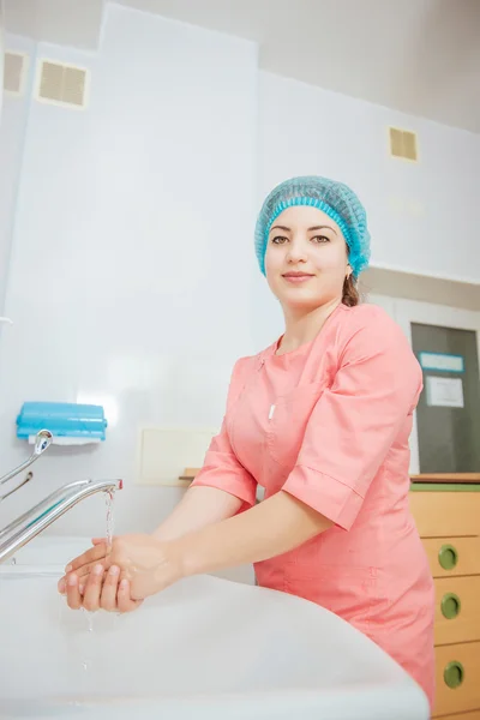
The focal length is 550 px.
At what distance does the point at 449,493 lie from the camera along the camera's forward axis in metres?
1.70

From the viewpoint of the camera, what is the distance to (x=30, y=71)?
213cm

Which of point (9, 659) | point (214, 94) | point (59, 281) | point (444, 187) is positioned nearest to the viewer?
point (9, 659)

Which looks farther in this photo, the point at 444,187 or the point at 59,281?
the point at 444,187

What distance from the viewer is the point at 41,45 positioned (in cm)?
216

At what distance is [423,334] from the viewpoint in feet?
9.18

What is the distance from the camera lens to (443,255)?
2.71m

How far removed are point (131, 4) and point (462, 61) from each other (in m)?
1.46

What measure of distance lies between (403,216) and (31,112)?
1.70m

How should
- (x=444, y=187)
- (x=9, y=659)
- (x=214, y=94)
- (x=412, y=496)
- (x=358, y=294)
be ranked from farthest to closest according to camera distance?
(x=444, y=187) > (x=214, y=94) > (x=412, y=496) > (x=358, y=294) > (x=9, y=659)

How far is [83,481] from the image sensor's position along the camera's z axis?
73 centimetres

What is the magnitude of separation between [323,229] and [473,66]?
2.12 m

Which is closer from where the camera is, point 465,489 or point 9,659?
point 9,659

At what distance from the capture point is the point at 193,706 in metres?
0.32

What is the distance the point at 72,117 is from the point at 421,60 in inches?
61.4

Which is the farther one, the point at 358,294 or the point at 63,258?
the point at 63,258

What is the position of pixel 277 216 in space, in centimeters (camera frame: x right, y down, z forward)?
(7, -26, 100)

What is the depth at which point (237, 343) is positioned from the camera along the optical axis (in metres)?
2.12

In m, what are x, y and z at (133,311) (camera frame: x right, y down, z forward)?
(-0.39, -0.18, 2.02)

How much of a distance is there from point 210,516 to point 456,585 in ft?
3.67

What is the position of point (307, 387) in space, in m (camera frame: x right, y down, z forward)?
(0.10, 0.04, 0.82)

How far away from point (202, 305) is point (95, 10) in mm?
1107

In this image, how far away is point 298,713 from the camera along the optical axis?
32cm
